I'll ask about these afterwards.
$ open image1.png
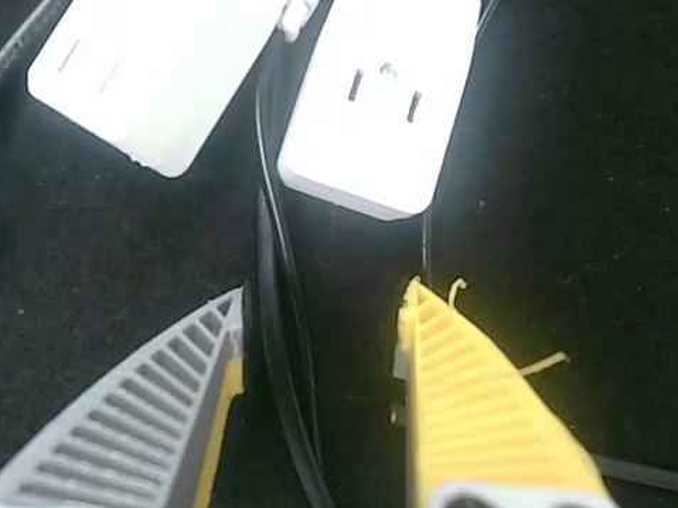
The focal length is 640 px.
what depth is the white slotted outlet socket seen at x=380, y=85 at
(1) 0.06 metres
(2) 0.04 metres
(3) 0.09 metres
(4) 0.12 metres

4

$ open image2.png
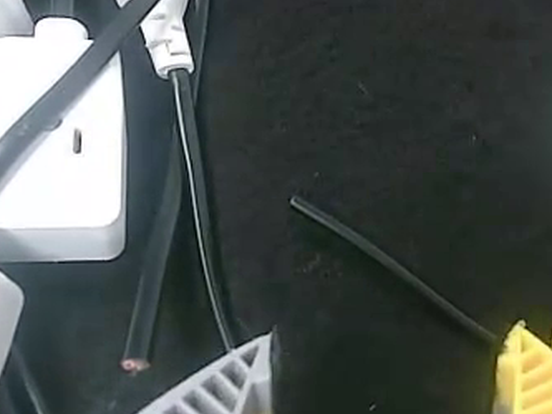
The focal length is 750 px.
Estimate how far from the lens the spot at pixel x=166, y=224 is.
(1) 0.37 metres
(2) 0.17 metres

2

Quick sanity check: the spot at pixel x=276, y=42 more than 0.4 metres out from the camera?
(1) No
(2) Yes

1

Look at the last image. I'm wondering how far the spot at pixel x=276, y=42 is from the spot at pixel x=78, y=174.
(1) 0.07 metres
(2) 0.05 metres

1

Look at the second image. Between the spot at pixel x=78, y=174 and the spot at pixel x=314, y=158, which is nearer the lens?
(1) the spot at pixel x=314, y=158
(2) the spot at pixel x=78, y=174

2

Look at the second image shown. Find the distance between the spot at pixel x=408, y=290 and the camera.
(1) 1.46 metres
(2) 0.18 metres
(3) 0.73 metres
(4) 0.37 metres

2

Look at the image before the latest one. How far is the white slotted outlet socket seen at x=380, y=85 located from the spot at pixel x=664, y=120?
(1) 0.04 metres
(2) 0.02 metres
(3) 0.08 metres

3

